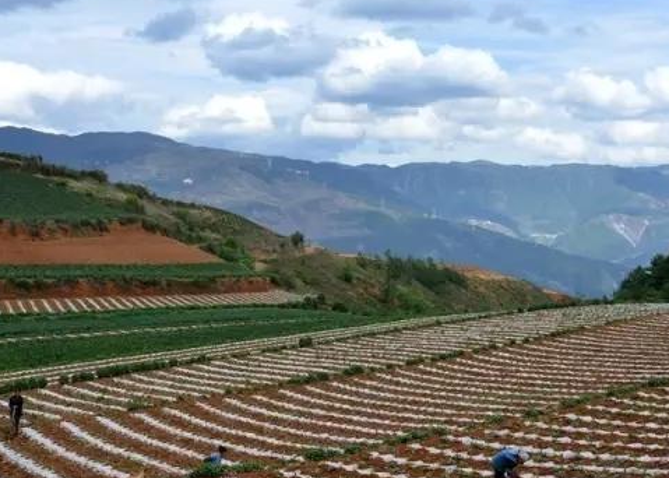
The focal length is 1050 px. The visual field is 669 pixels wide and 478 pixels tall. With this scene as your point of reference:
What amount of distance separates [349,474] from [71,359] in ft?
88.9

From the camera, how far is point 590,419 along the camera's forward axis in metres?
21.8

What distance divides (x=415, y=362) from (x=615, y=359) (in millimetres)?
6589

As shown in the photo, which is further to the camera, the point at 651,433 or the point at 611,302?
the point at 611,302

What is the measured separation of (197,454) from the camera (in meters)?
22.3

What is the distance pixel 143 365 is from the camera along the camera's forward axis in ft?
127

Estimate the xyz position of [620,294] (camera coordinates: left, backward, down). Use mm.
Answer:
(-21779, -80718, 4193)

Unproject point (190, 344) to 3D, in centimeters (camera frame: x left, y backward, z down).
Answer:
(658, -4790, 483)

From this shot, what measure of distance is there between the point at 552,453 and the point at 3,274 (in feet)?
198

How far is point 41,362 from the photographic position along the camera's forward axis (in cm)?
4276

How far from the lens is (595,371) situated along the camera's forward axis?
29685mm

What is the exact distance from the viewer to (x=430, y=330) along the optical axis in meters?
47.7

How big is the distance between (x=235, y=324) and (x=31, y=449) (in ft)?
112

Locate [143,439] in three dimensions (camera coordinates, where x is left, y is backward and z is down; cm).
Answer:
(447, -2447, 468)

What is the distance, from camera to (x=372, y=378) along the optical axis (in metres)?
32.6

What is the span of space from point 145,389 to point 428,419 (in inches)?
479

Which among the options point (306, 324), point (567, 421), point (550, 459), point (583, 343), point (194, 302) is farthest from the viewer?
point (194, 302)

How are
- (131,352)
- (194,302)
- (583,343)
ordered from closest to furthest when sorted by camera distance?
1. (583,343)
2. (131,352)
3. (194,302)

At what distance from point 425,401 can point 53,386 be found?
14.3 meters

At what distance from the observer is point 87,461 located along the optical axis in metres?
22.4

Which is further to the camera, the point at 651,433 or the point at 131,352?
the point at 131,352

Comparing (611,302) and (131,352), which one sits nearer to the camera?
(131,352)

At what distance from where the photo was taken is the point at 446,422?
23263 millimetres
